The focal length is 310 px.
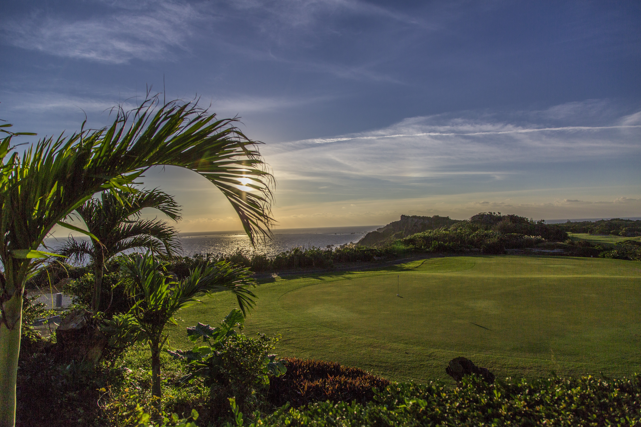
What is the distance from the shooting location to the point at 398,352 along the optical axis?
4570 mm

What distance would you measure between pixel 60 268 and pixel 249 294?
70.4 inches

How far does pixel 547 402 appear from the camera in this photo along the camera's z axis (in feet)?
8.73

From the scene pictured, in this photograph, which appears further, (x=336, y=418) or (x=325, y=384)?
(x=325, y=384)

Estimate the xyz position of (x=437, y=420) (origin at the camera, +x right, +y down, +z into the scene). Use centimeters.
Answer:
(97, 173, 261)

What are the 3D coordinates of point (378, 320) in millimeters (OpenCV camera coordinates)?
(1123, 2075, 6070)

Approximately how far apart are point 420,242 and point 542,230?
36.0 feet

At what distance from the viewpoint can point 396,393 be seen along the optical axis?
10.1 ft

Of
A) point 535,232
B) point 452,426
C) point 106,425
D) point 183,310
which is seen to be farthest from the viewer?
point 535,232

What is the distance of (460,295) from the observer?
7570 millimetres

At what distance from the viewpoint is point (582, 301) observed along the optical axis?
634 centimetres

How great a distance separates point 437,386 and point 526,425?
0.80 m

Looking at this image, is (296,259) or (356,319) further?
(296,259)

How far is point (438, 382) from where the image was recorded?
3.31 metres

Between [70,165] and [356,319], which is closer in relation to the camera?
[70,165]

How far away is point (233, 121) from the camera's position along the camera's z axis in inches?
90.1

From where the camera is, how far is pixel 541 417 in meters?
2.50

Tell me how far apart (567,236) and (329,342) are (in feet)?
82.0

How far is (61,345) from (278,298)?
5.00 m

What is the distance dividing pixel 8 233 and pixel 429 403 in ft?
11.6

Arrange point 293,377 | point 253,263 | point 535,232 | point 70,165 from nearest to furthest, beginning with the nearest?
point 70,165 → point 293,377 → point 253,263 → point 535,232

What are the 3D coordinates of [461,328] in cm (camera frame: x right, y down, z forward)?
(240, 195, 530)

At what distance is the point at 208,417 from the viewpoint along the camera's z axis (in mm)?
3203
